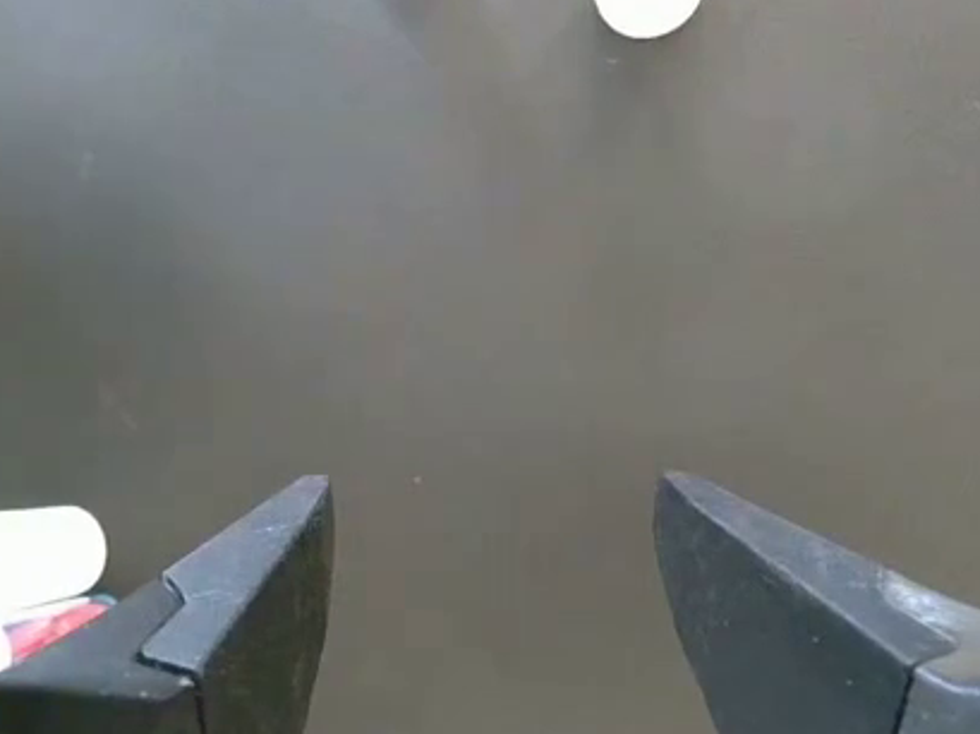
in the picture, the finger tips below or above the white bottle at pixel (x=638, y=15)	below
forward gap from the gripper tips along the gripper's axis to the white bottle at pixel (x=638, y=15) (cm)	16.5
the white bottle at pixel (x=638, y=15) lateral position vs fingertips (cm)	right 4.9
